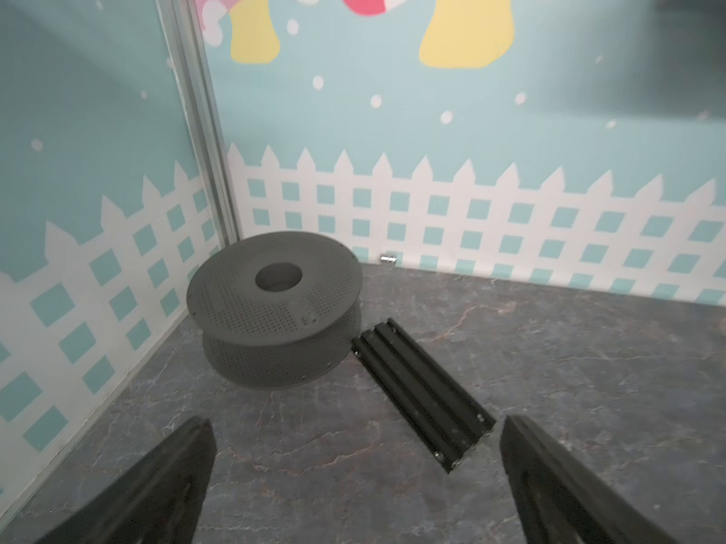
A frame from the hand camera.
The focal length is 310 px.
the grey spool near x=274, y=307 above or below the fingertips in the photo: Above.
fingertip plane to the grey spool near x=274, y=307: 20.0 centimetres.
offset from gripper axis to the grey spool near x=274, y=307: Left by 8.1 centimetres, down by 9.3 centimetres.
